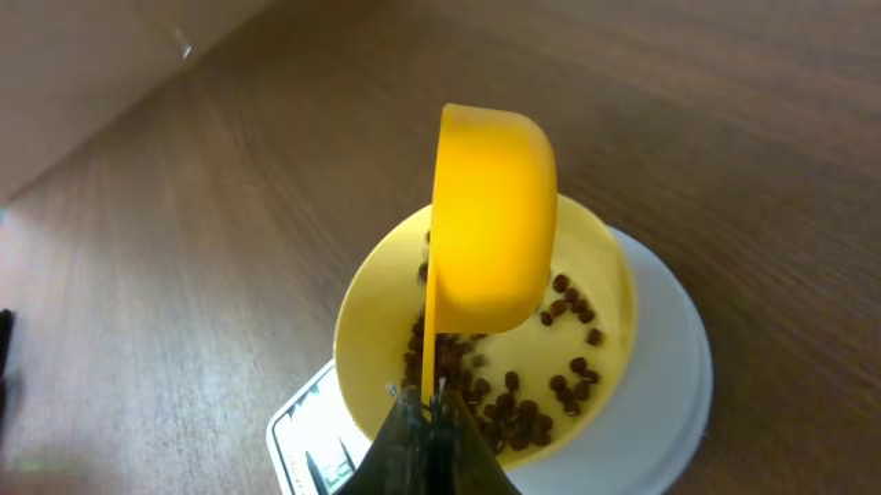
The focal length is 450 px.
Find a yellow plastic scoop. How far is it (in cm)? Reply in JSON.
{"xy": [493, 204], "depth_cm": 10.9}
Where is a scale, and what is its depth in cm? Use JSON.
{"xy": [628, 455], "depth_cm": 16.5}
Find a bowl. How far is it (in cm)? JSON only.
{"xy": [533, 351], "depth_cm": 19.6}
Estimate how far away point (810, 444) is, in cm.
17.6
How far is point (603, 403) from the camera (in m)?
0.148
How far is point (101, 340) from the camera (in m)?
0.405
